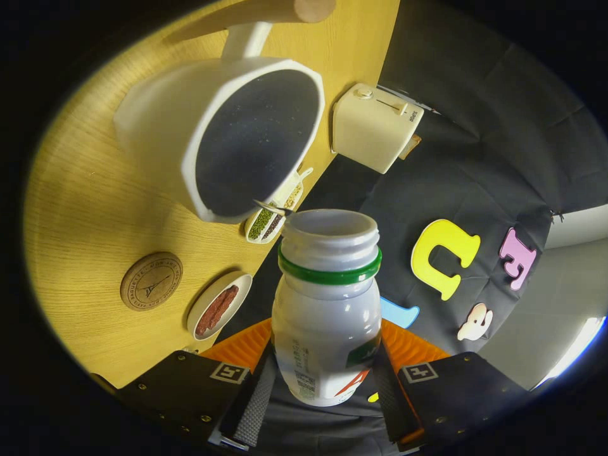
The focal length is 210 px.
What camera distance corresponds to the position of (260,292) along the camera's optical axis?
0.753 m

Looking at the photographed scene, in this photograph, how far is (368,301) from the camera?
8.5 cm

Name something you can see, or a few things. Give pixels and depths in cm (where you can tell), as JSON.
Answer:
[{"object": "round wooden coaster", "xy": [151, 281]}, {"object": "small white dish", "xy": [219, 305], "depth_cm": 36.5}, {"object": "white plastic bottle", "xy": [326, 310], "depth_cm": 8.0}, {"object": "cream toaster", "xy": [373, 126], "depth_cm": 39.1}, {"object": "wooden rod", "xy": [272, 11]}, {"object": "wooden table", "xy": [82, 209]}]

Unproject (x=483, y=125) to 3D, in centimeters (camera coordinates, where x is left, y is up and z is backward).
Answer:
(-89.9, 64.1, -62.9)

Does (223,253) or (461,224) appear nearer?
(223,253)

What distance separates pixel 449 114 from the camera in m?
0.749

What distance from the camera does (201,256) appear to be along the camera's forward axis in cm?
29.4

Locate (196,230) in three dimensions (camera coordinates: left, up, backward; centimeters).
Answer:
(14.3, -0.2, -25.0)

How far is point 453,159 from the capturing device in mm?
772

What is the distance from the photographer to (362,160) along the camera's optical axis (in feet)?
1.860

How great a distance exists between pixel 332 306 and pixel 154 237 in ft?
0.665

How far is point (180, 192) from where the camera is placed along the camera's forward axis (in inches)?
2.80

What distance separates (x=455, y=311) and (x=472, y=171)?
797 millimetres

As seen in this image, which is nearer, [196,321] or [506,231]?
[196,321]

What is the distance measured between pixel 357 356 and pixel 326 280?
5.4 cm

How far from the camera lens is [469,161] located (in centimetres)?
76.2

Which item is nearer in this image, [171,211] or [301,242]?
[301,242]

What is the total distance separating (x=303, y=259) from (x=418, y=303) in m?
0.858
